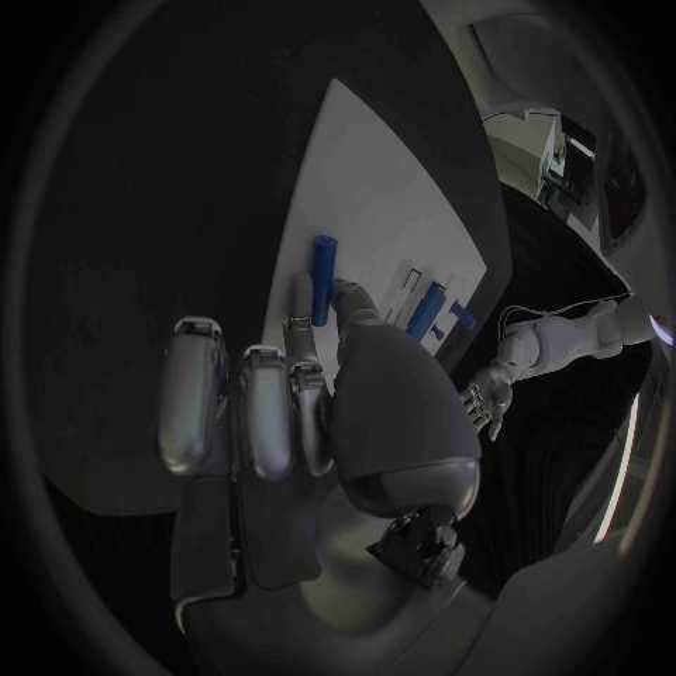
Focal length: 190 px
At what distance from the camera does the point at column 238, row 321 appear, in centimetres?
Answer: 12.6 cm
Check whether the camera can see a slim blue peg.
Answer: yes
